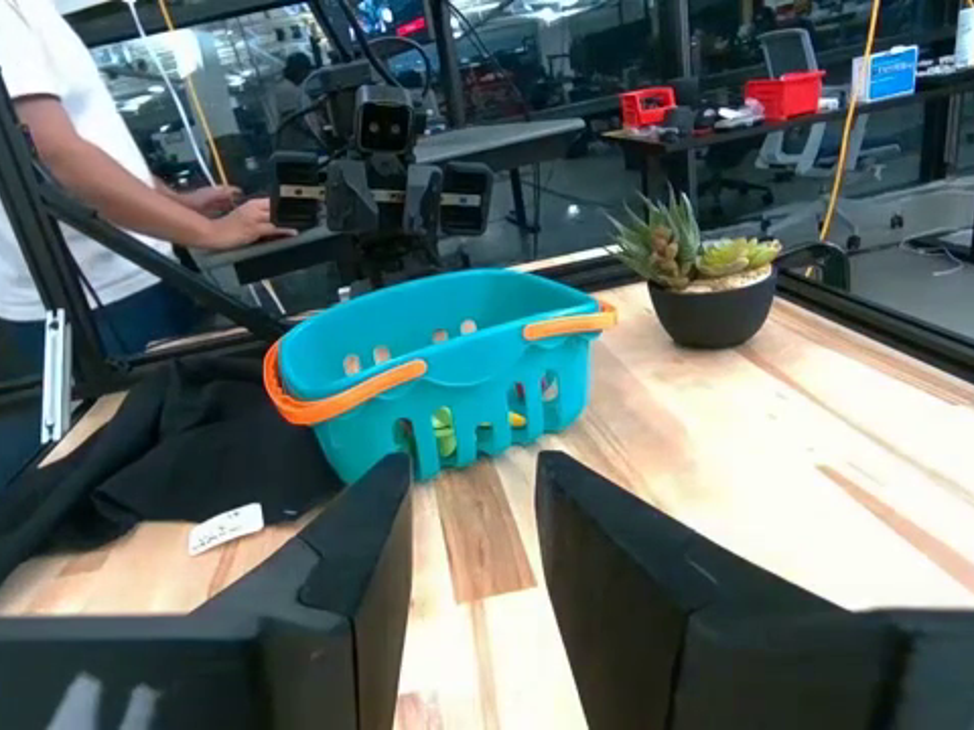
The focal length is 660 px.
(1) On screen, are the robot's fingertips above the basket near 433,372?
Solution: No.
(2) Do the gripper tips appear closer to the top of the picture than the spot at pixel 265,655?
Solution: Yes.
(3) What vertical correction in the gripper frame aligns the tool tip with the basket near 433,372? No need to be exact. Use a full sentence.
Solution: The TCP, moving up or down in the end effector's frame to center on the basket near 433,372, needs to go 9 centimeters down.
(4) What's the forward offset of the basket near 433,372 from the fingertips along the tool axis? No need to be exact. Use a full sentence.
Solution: Along the tool axis, the basket near 433,372 sits beyond the tool tip by 27 centimeters.
